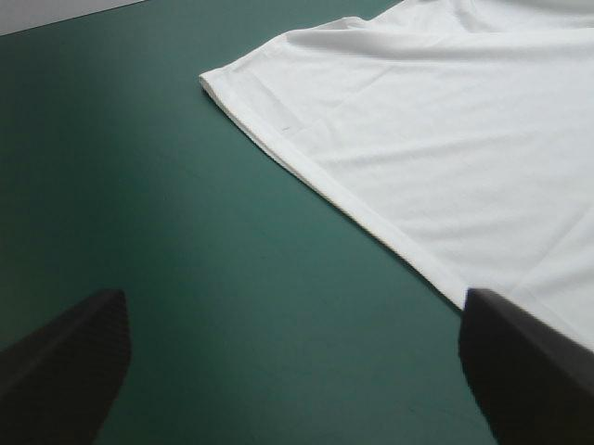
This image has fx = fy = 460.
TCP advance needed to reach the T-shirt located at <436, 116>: 0.37 meters
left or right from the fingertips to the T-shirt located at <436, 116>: right
